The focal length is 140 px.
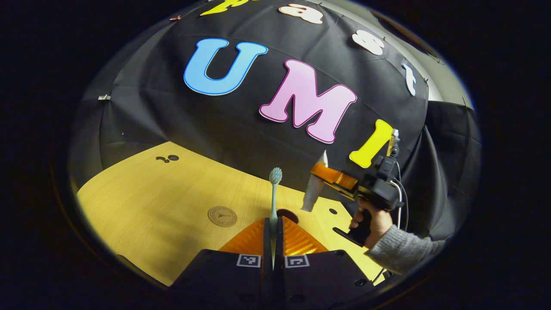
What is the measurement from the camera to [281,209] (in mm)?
379

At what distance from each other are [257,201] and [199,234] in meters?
0.28

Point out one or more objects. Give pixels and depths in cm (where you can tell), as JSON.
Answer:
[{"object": "cup", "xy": [287, 214]}, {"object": "counter", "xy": [163, 202], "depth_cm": 29.1}, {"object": "upright toothbrush", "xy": [274, 193]}]

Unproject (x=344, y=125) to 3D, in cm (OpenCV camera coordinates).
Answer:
(31.4, -16.6, 55.1)

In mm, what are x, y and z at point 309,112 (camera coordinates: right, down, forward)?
(139, -212, 522)

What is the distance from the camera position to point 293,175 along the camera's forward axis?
27.15 inches

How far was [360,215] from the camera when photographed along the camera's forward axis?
6.97 inches

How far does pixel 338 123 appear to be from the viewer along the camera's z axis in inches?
21.51

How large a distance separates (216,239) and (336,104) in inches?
27.06

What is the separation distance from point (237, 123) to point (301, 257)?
56.9 cm

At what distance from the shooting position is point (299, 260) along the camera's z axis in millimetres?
60

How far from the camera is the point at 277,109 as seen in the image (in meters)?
0.51

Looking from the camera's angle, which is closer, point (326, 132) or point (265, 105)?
point (265, 105)

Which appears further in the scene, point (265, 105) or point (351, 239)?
point (265, 105)

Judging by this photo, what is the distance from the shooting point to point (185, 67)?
0.38 metres

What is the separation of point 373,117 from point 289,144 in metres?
0.45

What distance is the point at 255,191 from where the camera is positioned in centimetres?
58.6

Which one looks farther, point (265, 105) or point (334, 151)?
point (334, 151)
